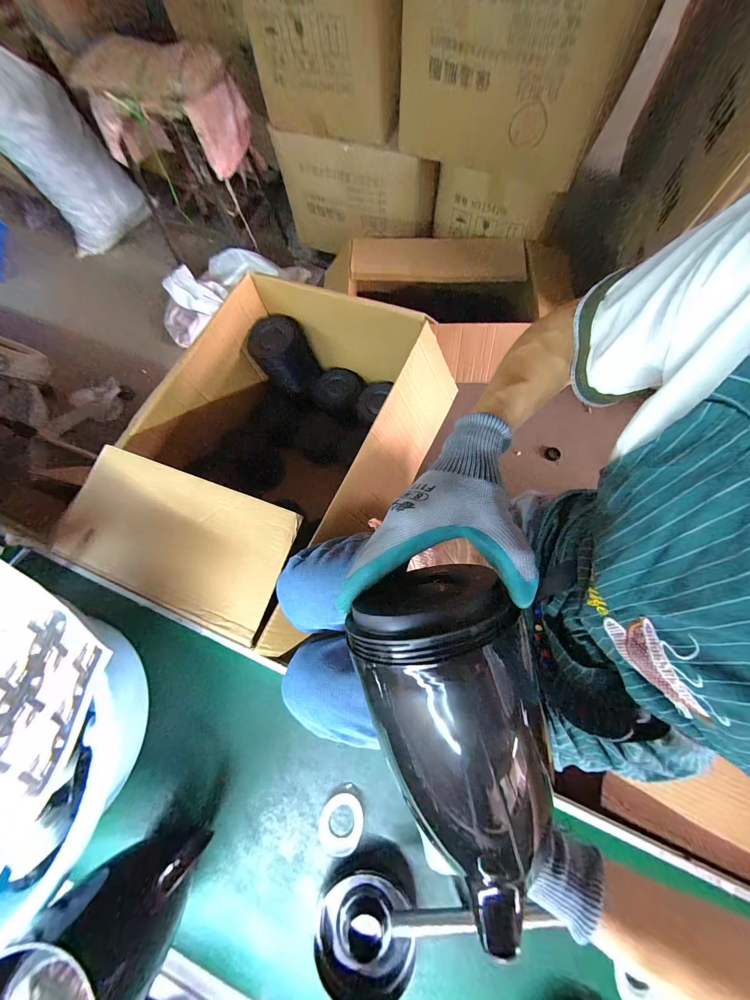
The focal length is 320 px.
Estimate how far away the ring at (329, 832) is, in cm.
41.7
